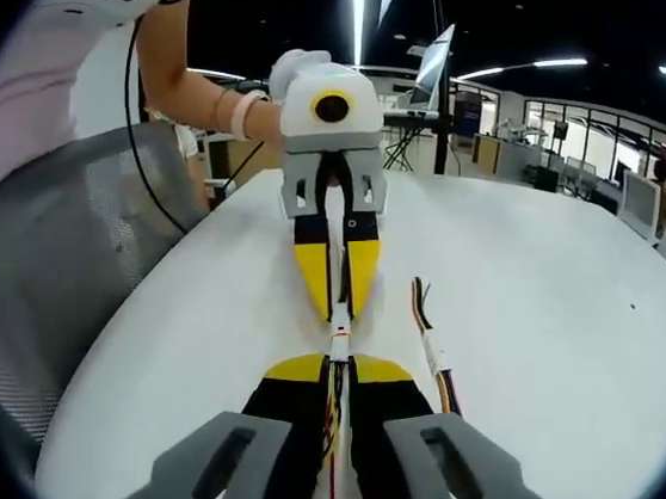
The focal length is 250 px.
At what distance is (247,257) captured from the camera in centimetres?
24.9

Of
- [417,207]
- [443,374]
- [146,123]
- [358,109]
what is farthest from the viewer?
[417,207]

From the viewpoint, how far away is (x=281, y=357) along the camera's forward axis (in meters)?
0.149

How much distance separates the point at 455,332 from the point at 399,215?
0.213 meters

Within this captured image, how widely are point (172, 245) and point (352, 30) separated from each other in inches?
198.90

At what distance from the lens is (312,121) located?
0.160m

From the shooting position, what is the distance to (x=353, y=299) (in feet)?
0.490

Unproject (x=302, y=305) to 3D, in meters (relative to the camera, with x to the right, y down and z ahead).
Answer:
(-0.024, 0.043, 0.193)

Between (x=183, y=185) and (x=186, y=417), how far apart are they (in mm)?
304

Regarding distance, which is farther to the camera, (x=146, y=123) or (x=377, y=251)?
(x=146, y=123)

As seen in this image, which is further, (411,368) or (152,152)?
(152,152)

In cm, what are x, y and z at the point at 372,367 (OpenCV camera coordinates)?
(1.7, 5.0, 9.8)

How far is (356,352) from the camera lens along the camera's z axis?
154 mm

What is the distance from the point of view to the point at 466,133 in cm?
471.4

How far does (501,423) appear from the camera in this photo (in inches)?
3.78

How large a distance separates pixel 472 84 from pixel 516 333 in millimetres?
6908

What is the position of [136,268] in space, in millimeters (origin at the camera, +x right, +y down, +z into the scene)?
(-212, 21, 212)

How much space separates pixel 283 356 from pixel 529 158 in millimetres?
5439

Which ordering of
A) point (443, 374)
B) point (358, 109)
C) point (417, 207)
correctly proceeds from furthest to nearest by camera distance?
point (417, 207) > point (358, 109) > point (443, 374)

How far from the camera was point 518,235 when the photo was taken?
29.8 cm

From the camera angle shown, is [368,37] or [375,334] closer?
[375,334]

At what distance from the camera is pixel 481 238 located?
0.291 metres

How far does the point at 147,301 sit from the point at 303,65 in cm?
24.3
